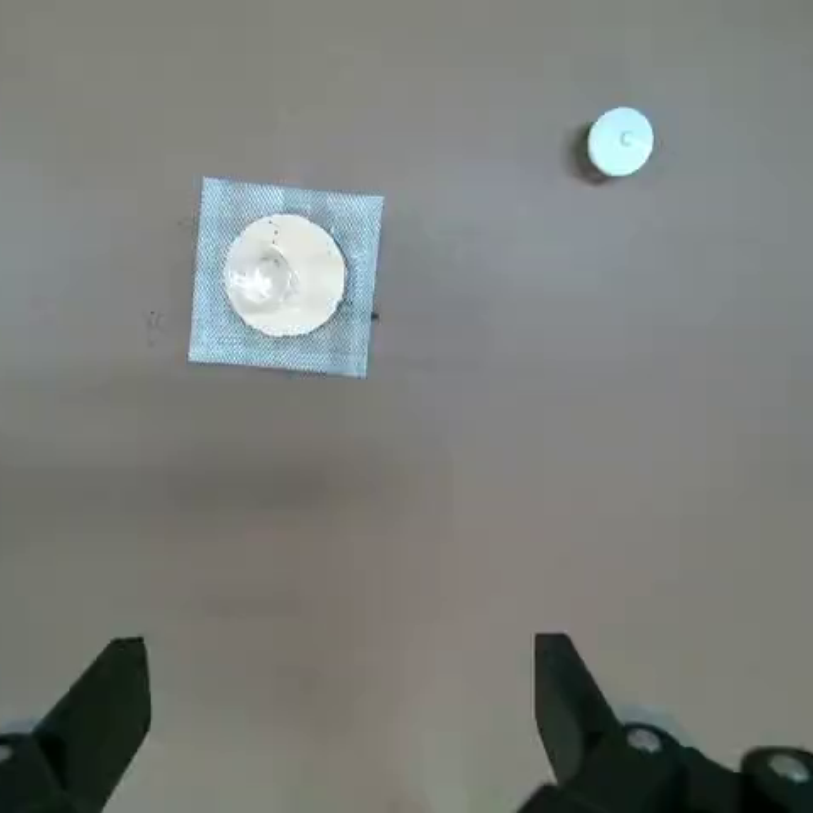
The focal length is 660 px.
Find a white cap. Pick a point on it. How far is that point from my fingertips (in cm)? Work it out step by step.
Where the fingertips would meet: at (347, 639), depth ≈ 15.6 cm
White cap: at (620, 136), depth ≈ 51.8 cm
Forward = object depth - fingertip depth = 51.8 - 15.6 = 36.2 cm
Right of the fingertips ≈ 19.7 cm
Down from the fingertips ≈ -27.2 cm
Distance = √(forward² + right² + down²) = √(36.2² + 19.7² + (-27.2)²) = 49.4 cm
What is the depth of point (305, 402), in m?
0.599
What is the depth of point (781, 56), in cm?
54.0
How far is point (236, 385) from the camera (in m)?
0.598
